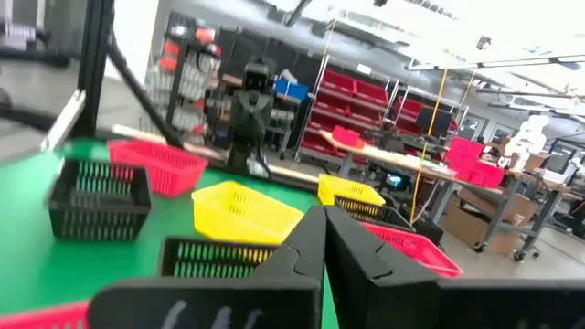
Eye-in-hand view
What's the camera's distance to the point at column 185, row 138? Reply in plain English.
The camera is separated from the point at column 185, row 138 by 291.5 cm.
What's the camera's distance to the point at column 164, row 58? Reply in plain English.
The camera is separated from the point at column 164, row 58 by 239.1 cm.
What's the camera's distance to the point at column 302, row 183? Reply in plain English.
The camera is separated from the point at column 302, row 183 by 79.3 cm.
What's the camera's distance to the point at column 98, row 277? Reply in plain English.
The camera is separated from the point at column 98, row 277 by 30.3 cm.
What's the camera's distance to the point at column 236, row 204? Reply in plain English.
The camera is separated from the point at column 236, row 204 by 51.7 cm.
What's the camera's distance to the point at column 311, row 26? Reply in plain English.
The camera is separated from the point at column 311, row 26 by 436.3 cm.
